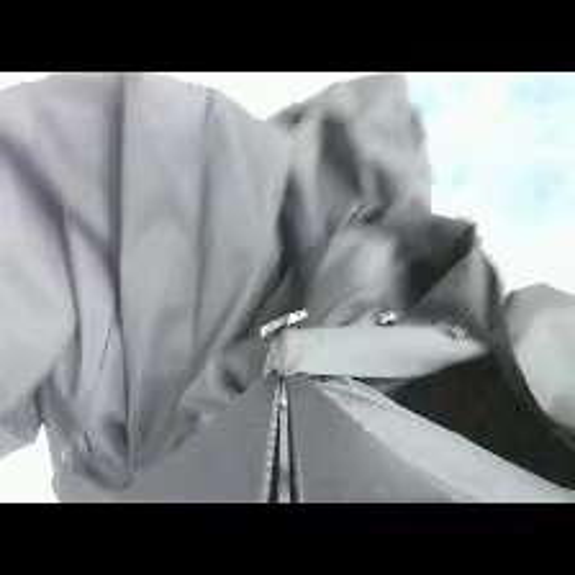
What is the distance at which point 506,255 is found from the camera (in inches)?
20.87

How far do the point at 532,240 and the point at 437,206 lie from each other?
11.9 centimetres

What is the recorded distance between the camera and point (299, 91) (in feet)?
1.351

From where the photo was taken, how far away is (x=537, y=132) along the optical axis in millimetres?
535

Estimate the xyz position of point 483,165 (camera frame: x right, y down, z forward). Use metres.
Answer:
(0.177, -0.108, 0.506)

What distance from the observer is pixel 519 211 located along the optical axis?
1.750ft

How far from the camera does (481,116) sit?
500mm

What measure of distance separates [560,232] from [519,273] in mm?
65

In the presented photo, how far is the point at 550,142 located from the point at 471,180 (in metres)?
0.105

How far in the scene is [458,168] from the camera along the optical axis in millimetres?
492

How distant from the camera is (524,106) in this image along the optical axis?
1.722ft

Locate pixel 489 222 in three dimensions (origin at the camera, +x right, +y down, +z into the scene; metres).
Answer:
(0.185, -0.063, 0.516)

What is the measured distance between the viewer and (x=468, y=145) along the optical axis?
0.496 m

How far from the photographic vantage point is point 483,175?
50.7 centimetres

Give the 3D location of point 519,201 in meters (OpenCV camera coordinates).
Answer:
(0.217, -0.083, 0.532)
